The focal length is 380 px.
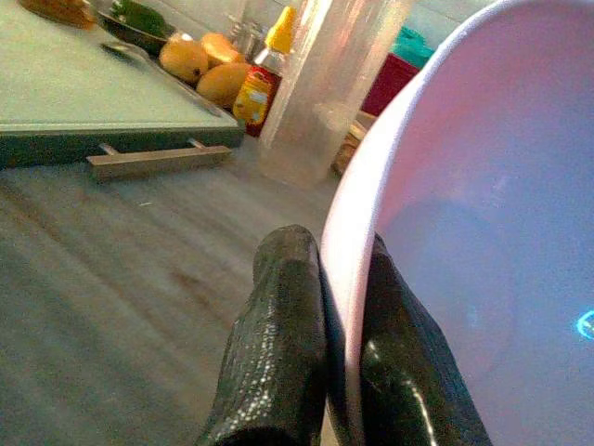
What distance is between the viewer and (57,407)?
0.139 meters

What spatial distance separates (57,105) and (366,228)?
12.00 inches

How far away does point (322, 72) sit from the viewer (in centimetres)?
35.5

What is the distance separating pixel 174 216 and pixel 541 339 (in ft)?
0.728

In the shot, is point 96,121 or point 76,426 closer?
point 76,426

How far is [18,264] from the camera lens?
7.14 inches

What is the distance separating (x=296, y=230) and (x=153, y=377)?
0.395 ft

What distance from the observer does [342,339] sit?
0.199 feet

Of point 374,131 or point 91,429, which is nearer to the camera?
point 374,131

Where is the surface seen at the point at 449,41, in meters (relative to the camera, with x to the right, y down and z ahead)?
(0.026, -0.031, 0.065)

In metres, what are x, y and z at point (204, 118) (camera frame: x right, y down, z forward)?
(-0.099, -0.108, 0.399)

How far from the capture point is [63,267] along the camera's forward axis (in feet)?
0.625

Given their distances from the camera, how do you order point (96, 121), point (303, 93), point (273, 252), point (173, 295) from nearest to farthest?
point (273, 252) → point (173, 295) → point (96, 121) → point (303, 93)

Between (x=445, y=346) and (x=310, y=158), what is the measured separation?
1.113 ft

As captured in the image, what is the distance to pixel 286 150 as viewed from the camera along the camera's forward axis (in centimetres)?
39.8

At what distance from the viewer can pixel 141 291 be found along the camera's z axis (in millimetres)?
198

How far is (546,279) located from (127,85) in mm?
391

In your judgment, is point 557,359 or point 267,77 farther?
point 267,77

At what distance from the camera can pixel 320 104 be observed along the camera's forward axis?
36.7 centimetres

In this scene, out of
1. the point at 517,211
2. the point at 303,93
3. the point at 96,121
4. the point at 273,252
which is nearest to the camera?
the point at 273,252

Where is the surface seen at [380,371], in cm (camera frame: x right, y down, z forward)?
(1.2, 2.3, 5.6)

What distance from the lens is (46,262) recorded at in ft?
0.618

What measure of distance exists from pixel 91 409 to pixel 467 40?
17.0cm
